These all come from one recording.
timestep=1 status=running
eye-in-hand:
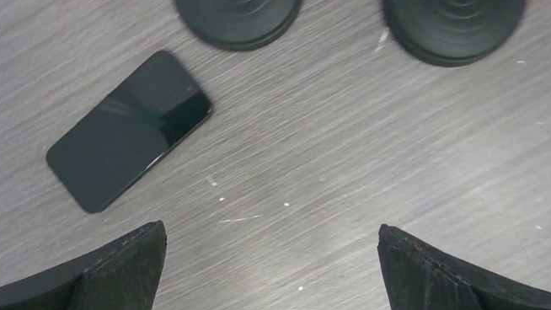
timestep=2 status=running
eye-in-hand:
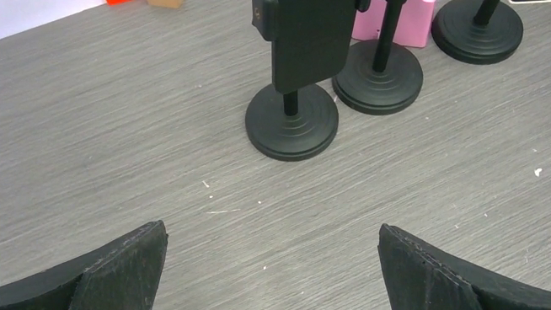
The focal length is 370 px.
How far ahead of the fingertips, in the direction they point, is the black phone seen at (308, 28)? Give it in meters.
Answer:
0.182 m
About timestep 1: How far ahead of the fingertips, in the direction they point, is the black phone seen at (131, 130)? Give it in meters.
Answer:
0.154 m
